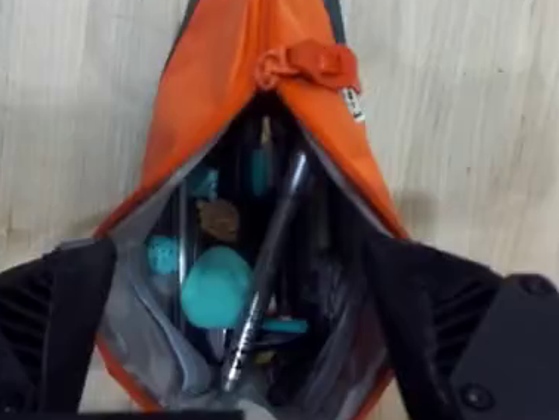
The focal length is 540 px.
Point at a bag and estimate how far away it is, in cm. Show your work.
Pixel: (261, 86)
Edges: (141, 180), (394, 209)
Size in pixels = sqrt((394 - 141)^2 + (209 - 180)^2) = 255 px
Physical size: about 10.1 cm
Depth = focal length * physical size / size in pixels = 540 * 10.1 / 255 = 21.4 cm
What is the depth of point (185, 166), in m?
0.217
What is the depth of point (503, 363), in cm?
11.7
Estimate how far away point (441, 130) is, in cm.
29.3
